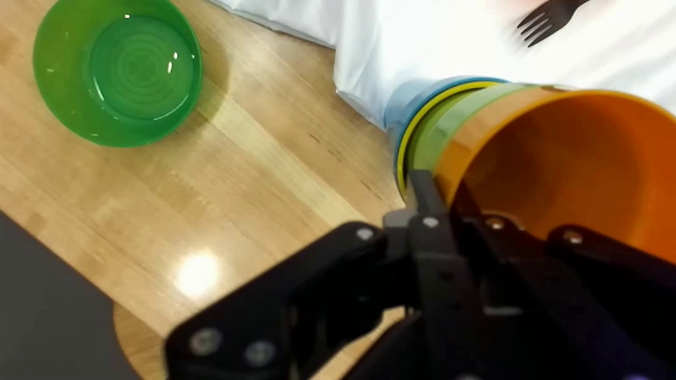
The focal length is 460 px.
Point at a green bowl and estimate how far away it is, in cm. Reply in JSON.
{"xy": [117, 56], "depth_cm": 37.4}
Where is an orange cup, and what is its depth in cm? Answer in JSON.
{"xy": [562, 156], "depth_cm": 21.0}
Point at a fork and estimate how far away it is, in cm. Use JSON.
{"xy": [554, 12], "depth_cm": 37.7}
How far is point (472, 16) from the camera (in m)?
0.38
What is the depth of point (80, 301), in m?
1.46
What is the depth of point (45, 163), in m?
0.39
